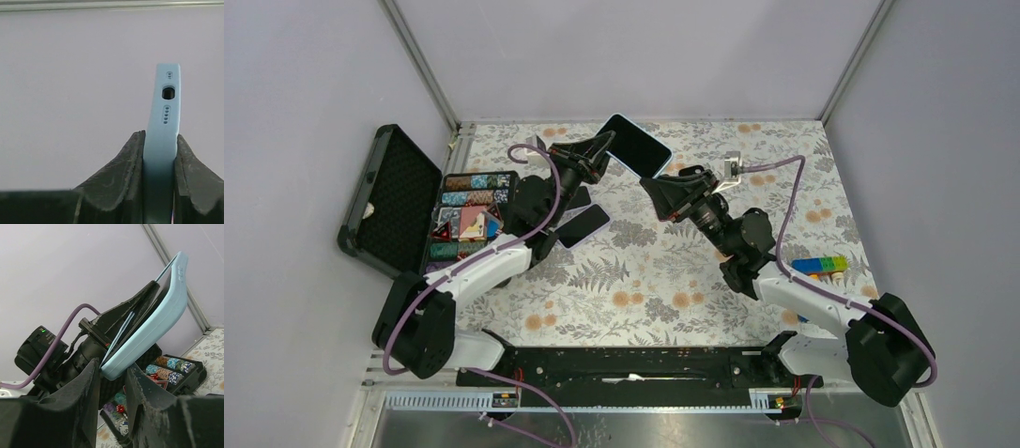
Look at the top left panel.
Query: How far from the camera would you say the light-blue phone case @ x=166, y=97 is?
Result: approx. 14 cm
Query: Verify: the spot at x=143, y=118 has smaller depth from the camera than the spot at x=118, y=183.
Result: no
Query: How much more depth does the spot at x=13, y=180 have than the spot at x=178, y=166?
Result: approx. 68 cm
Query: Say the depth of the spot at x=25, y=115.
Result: approx. 80 cm
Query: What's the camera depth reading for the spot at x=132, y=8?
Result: approx. 87 cm
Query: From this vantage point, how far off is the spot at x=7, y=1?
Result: approx. 81 cm
